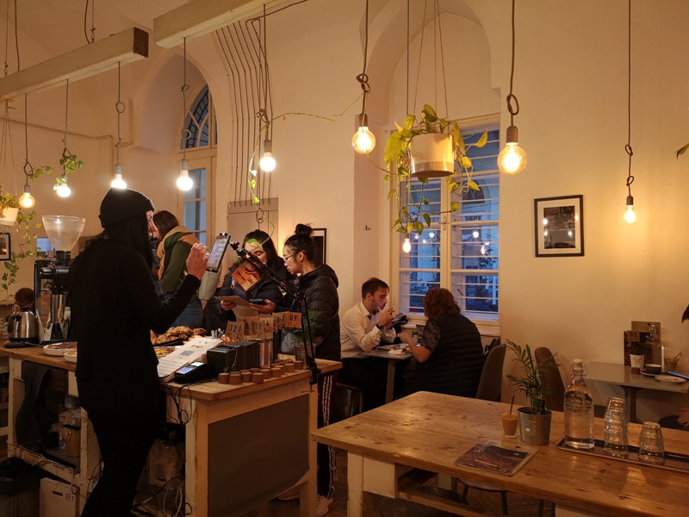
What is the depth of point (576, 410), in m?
1.811
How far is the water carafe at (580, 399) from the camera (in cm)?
185.9
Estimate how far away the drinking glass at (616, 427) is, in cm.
177.4
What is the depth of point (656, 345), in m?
3.366
